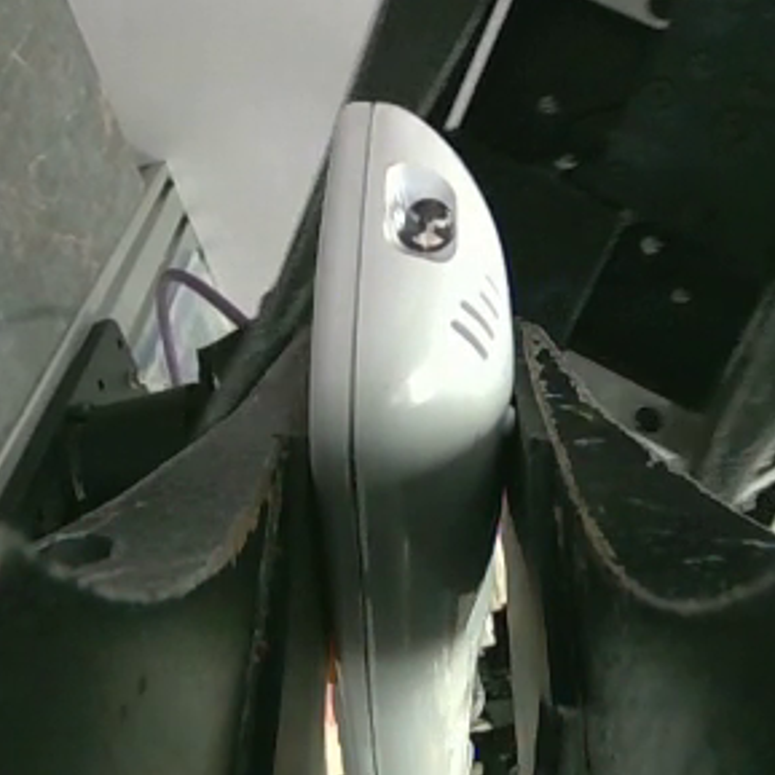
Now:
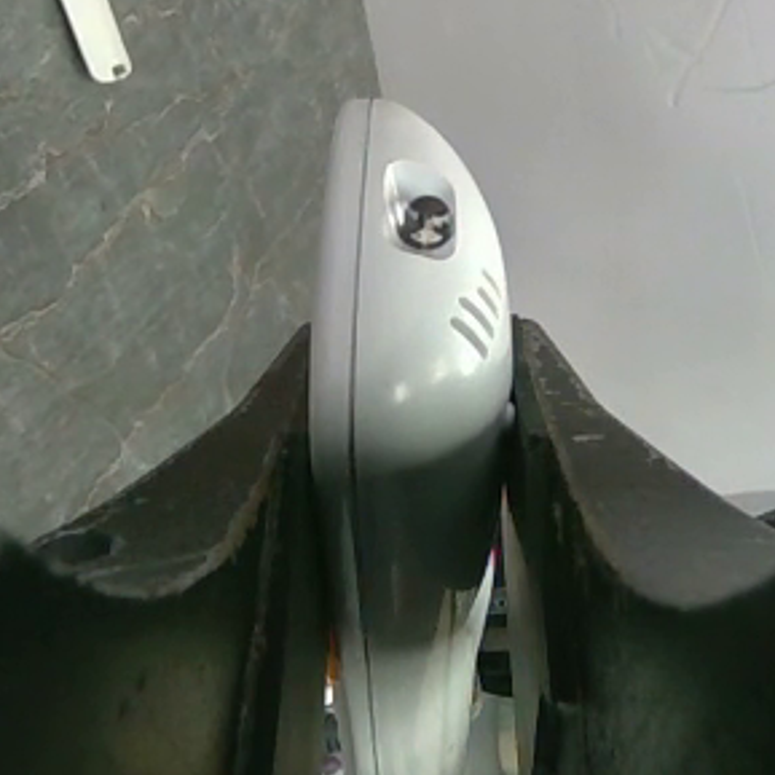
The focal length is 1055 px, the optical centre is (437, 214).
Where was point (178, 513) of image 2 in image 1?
on the gripper
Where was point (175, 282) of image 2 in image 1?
out of view
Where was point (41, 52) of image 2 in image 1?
out of view
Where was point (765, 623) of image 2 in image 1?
on the gripper
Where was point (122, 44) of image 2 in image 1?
out of view
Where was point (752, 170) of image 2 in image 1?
out of view
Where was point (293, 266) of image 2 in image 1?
out of view
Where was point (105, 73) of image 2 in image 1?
out of view
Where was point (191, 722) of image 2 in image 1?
on the gripper
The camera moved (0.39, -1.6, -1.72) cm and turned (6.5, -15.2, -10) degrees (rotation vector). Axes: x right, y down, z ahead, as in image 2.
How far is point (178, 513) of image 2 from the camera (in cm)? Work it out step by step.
Match in image 1: it moves with the camera, so can't triangulate
Depth ~ 8.3 cm
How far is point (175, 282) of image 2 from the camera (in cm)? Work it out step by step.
Match in image 1: out of view, so can't triangulate
Depth ~ 43.7 cm
